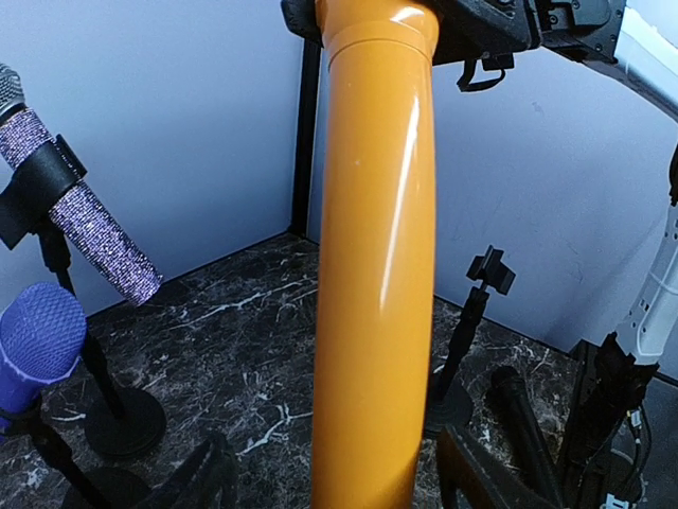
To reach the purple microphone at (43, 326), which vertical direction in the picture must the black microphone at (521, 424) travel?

up

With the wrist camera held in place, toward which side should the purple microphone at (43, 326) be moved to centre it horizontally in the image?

right

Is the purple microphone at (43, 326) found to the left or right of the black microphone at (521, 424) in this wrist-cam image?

left

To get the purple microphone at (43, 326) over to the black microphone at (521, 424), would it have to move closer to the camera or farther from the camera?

farther

